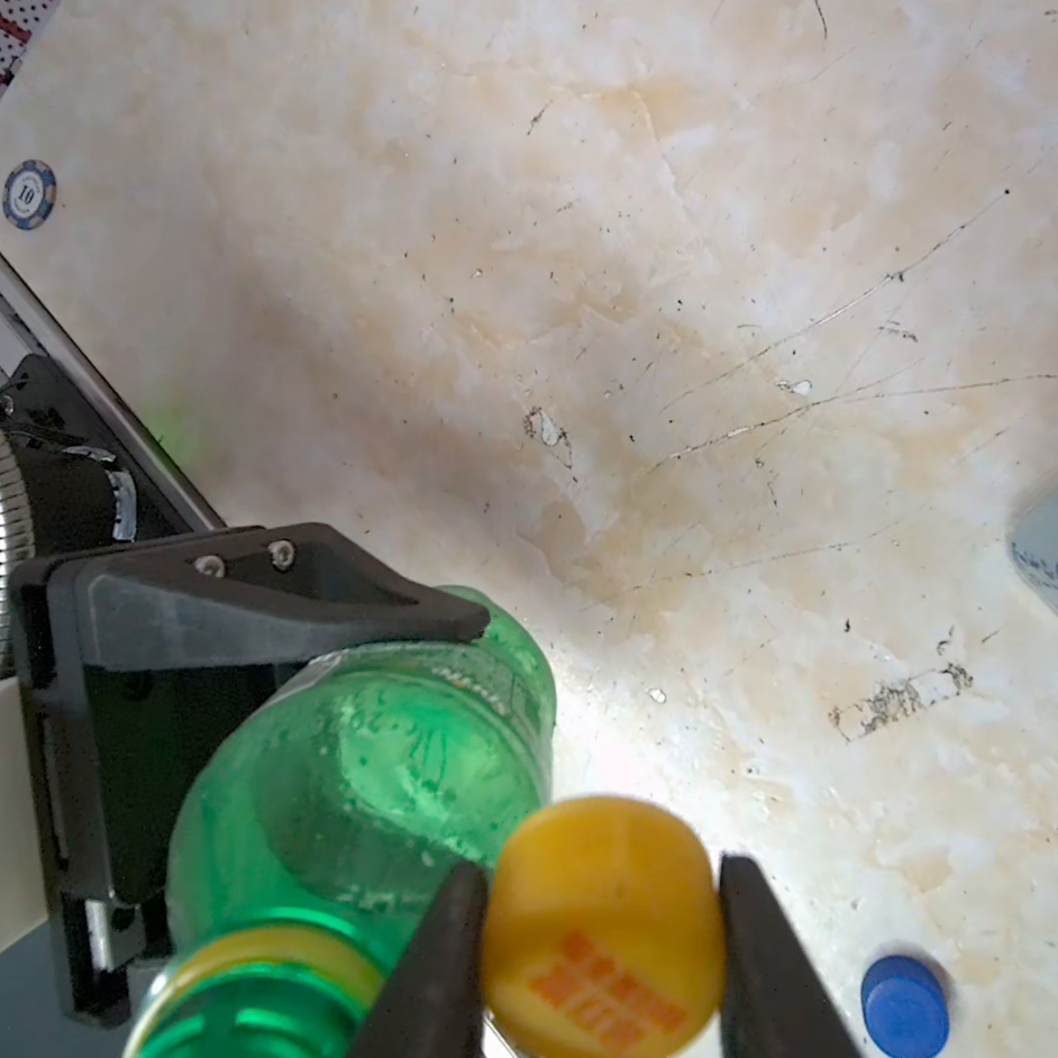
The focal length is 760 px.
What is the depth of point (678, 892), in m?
0.08
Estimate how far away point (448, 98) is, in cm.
38.6
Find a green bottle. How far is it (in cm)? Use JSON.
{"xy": [384, 774], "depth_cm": 12.3}
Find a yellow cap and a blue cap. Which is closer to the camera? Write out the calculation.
Yellow cap: at (601, 970), depth ≈ 8.2 cm
Blue cap: at (901, 990), depth ≈ 29.5 cm
Comparison: 8.2 < 29.5
Answer: yellow cap
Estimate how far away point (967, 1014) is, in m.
0.30
